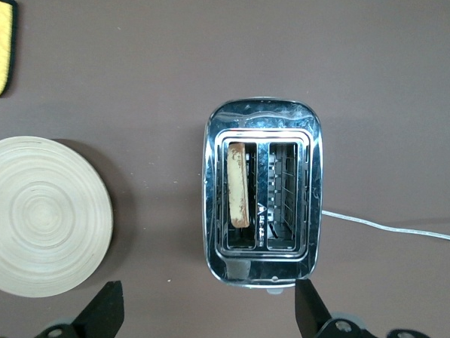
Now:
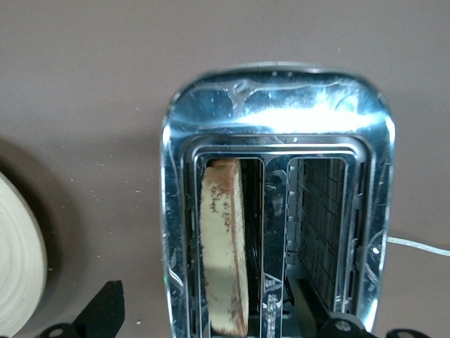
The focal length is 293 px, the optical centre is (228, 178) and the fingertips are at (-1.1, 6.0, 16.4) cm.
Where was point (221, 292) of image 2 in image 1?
[236, 196]
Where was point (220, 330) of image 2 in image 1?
[235, 219]
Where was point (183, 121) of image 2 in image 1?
[218, 122]
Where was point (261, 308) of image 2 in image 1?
[256, 224]
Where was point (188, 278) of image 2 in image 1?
[216, 207]
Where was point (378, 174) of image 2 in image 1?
[314, 150]
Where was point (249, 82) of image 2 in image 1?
[250, 105]
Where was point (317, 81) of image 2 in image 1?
[282, 104]
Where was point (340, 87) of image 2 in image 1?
[293, 107]
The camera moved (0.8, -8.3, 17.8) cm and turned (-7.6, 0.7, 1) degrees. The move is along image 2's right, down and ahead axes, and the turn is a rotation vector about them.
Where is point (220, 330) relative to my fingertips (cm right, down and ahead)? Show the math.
In image 1: (235, 219)
Lens distortion: small
Corrected for the turn = (235, 219) rotated by (7.6, -0.7, -1) degrees = (232, 180)
Shift in y = 180 - 330 = -150 px
Pixels from centre = 180 - 178 = 2 px
Depth = (focal length * move down - pixels from centre * move ahead) / shift = (293 * (-8.3) - 2 * 17.8) / (-150) = (-2431.9 - 35.6) / (-150) = -2467.5 / (-150) = 16.4 cm
Right of the camera = (x - centre x) * depth / focal length = (220 - 228) * 16.4 / 293 = -0.4 cm
Down from the camera = (y - centre y) * depth / focal length = (330 - 178) * 16.4 / 293 = 8.5 cm
Offset = (right, down, depth) - fingertips = (-0.4, 8.5, 16.4) - (-1.1, 6.0, 16.4) = (0.7, 2.5, 0.0) cm
Would closing now pinch that exact spot? no
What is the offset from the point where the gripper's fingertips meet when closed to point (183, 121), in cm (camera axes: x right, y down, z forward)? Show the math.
In image 1: (218, 122)
Lens distortion: small
Corrected for the turn = (218, 122) rotated by (7.6, -0.7, -1) degrees = (213, 81)
Shift in y = 81 - 121 = -40 px
Pixels from centre = 81 - 178 = -97 px
Depth = (focal length * move down - pixels from centre * move ahead) / shift = (293 * (-8.3) - (-97) * 17.8) / (-40) = (-2431.9 - (-1726.6)) / (-40) = -705.3 / (-40) = 17.6 cm
Right of the camera = (x - centre x) * depth / focal length = (183 - 228) * 17.6 / 293 = -2.7 cm
Down from the camera = (y - centre y) * depth / focal length = (121 - 178) * 17.6 / 293 = -3.4 cm
Offset = (right, down, depth) - fingertips = (-2.7, -3.4, 17.6) - (-1.1, 6.0, 16.4) = (-1.6, -9.4, 1.2) cm
Would closing now pinch that exact spot? no
